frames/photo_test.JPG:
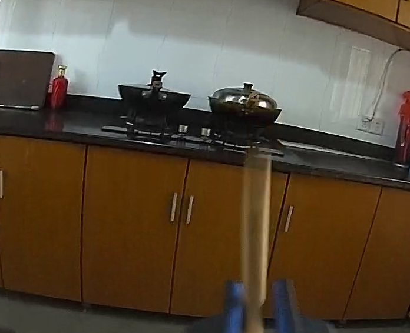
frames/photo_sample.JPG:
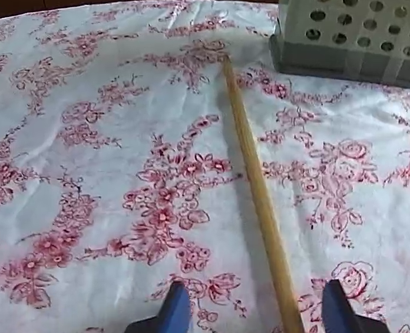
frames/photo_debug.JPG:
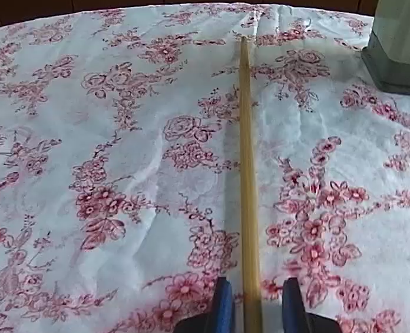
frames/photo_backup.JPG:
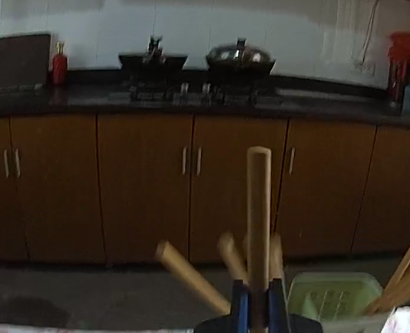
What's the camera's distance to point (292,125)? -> 1.44 metres
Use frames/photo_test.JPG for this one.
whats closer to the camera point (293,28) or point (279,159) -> Point (279,159)
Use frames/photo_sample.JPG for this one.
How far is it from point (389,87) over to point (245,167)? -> 0.14 metres
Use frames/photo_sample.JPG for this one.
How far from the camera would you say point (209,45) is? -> 0.26 metres
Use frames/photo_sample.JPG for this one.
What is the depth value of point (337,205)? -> 0.16 metres
